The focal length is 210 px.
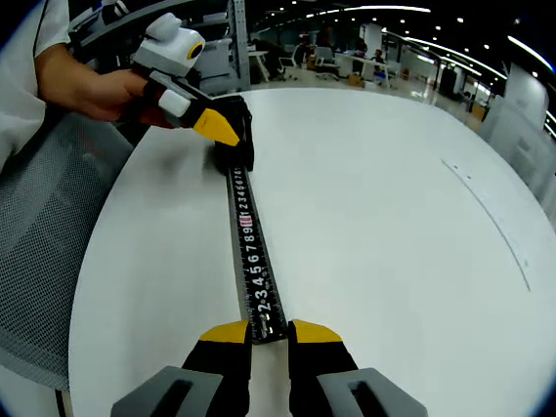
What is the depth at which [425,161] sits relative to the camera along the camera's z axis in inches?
11.28

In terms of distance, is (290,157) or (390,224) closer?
(390,224)

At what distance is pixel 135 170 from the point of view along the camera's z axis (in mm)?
286

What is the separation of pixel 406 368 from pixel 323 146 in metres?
0.300

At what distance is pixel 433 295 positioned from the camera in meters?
0.129

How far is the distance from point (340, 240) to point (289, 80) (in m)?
4.209

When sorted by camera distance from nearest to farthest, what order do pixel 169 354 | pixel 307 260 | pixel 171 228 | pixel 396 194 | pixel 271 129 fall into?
pixel 169 354 → pixel 307 260 → pixel 171 228 → pixel 396 194 → pixel 271 129

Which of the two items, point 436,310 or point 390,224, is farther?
point 390,224

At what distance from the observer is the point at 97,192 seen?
0.243 m

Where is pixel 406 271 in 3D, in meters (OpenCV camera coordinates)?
(0.110, 0.053, 0.147)

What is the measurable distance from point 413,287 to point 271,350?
12.4 cm

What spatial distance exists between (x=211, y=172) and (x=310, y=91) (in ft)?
1.633

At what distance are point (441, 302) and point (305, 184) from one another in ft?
0.634

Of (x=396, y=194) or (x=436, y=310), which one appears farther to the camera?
(x=396, y=194)

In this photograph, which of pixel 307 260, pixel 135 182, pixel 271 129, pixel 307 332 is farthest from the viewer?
pixel 271 129

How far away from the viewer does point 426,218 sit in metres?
0.190

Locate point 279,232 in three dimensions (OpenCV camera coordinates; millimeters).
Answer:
(2, 22, 189)

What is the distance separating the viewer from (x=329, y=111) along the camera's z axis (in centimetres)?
43.3

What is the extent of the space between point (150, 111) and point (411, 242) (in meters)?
0.340

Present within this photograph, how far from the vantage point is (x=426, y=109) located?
58.9 centimetres

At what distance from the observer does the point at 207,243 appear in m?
0.177

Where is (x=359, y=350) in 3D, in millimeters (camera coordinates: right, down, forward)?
(57, 97, 110)

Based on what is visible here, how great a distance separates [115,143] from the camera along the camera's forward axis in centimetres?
30.5
